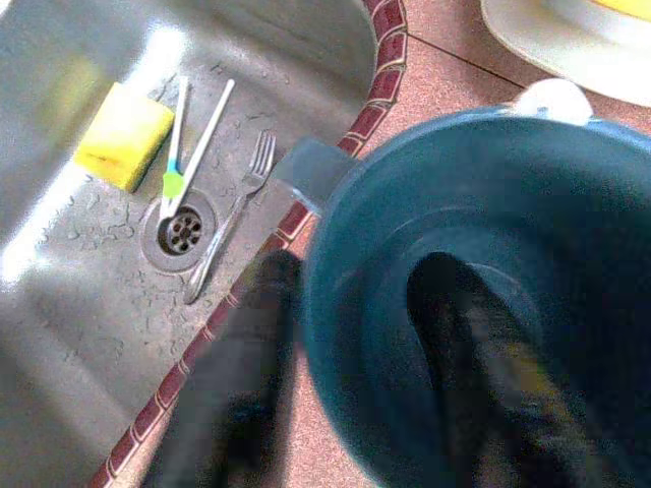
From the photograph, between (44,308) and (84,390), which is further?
(44,308)

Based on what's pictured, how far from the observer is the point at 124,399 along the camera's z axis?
0.360 meters

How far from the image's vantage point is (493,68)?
175 mm

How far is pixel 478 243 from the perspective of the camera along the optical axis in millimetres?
128

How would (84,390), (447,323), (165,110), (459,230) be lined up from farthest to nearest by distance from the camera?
1. (165,110)
2. (84,390)
3. (459,230)
4. (447,323)

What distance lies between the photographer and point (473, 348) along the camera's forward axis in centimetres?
6.4

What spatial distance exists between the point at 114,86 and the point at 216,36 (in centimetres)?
11.1

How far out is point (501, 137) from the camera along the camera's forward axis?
86 mm

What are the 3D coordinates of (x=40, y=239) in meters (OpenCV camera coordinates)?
(-0.287, -0.003, 0.412)

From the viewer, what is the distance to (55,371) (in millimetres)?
365

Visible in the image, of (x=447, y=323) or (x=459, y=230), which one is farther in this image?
(x=459, y=230)

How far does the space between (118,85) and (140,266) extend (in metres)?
0.178

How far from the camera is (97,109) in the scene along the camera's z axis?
15.86 inches

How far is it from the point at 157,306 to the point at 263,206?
13.8cm

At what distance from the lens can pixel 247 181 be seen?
0.380 m

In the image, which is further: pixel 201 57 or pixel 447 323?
pixel 201 57

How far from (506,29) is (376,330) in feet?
0.363

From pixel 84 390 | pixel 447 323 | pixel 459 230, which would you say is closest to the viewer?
pixel 447 323

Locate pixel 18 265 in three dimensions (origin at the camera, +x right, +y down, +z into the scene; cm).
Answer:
(-30.1, 2.3, 40.2)

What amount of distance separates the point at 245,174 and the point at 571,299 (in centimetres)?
31.1

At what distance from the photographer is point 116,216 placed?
1.352 ft

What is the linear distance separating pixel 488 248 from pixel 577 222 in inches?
1.12

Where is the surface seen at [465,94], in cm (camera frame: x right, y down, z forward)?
(6.0, -6.4, 17.7)
